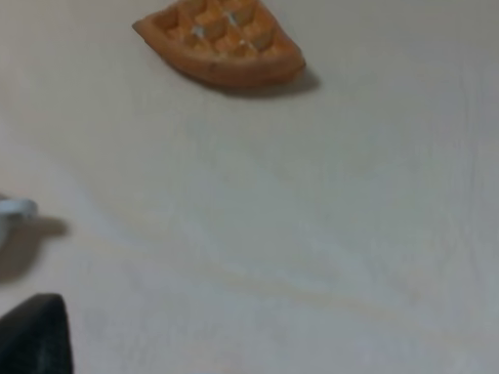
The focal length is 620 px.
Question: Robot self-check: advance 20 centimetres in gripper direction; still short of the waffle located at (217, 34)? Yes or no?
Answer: yes

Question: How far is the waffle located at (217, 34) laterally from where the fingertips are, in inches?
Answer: Maybe 1.7 inches left.

